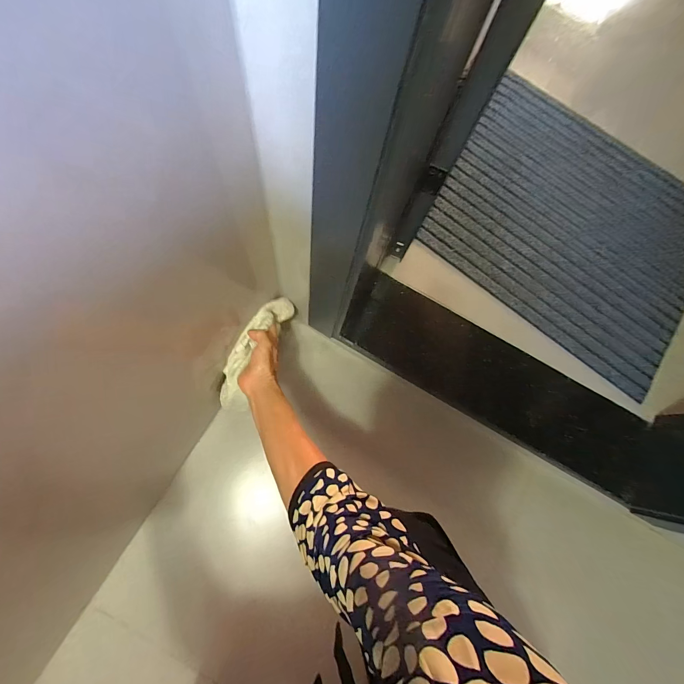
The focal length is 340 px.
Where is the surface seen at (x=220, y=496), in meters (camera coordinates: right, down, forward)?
(-0.228, 0.288, 0.622)

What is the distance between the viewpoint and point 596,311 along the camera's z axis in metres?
0.71

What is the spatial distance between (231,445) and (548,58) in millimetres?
1386

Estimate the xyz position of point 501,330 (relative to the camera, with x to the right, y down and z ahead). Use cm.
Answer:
(34.3, -2.5, 72.5)

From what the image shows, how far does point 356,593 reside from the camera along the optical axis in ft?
0.86

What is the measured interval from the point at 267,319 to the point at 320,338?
0.18 metres

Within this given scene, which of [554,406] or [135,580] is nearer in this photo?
[135,580]

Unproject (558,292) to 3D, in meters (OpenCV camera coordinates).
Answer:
(0.446, -0.101, 0.698)

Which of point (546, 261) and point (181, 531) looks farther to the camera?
point (546, 261)

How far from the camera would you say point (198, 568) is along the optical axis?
0.59 m

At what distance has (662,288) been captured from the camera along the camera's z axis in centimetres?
75.8

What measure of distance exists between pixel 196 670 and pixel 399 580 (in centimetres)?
54.4

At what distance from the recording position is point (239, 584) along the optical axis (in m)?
0.59

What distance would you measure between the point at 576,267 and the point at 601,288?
74 mm

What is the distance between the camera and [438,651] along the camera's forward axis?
18.7cm

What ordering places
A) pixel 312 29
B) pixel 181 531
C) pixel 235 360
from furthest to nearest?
pixel 181 531 > pixel 235 360 > pixel 312 29

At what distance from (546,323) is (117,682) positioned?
990mm

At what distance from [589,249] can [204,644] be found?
106.4cm

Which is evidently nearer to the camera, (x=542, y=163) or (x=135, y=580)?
(x=135, y=580)

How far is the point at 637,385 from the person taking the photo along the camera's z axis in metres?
0.68

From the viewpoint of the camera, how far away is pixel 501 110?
85.8 centimetres

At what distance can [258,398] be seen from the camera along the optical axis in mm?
457

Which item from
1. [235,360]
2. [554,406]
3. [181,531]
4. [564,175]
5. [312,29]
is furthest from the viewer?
[564,175]
